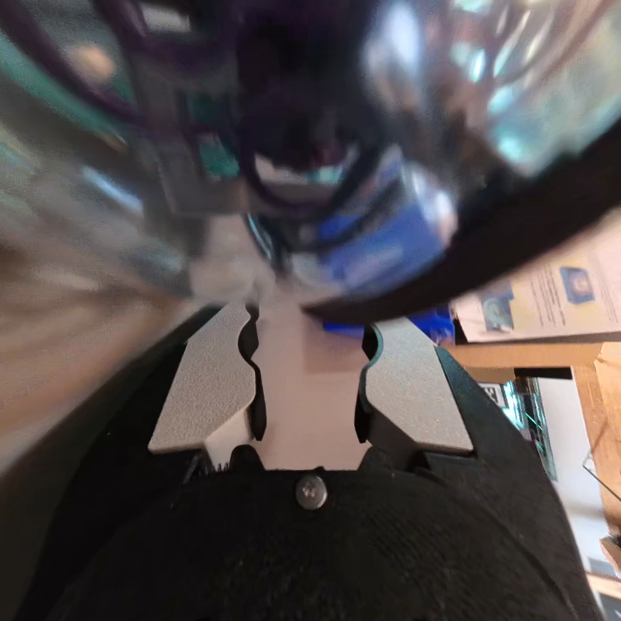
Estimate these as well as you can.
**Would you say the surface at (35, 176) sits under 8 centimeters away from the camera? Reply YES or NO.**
YES.

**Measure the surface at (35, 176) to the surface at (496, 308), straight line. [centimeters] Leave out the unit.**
46.8

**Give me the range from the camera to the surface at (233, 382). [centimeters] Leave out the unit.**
7.7

